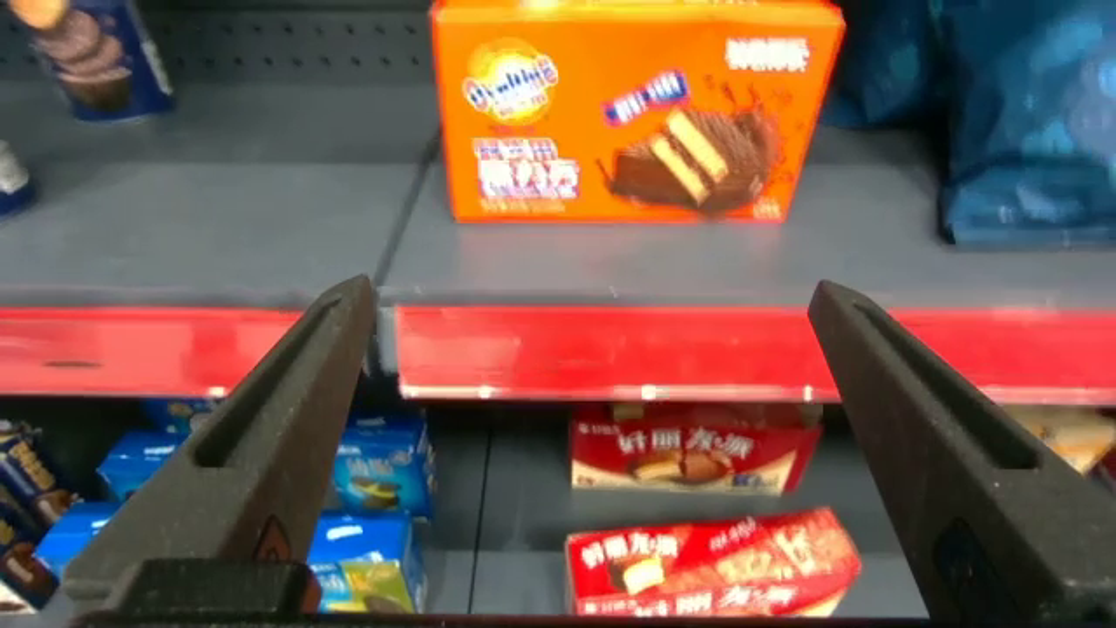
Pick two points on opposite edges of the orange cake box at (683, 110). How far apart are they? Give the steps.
Actual size: about 17.2 cm
Endpoints: (442, 110), (818, 110)
Size in pixels = 818 - 442 = 376 px
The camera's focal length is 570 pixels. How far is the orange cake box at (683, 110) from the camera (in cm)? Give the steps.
Distance = focal length * actual size / size in pixels = 570 * 17.2 / 376 = 26.1 cm
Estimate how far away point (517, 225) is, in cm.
28.8
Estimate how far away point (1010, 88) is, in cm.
26.1
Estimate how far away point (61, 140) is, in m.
0.388
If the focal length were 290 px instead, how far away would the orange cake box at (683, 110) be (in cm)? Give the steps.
Distance = focal length * actual size / size in pixels = 290 * 17.2 / 376 = 13.3 cm
